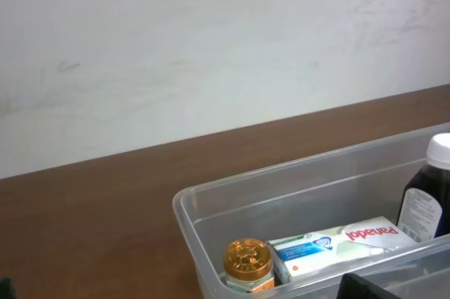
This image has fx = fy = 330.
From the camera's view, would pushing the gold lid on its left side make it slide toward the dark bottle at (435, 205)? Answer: yes
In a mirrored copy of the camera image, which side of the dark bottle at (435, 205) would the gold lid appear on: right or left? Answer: right
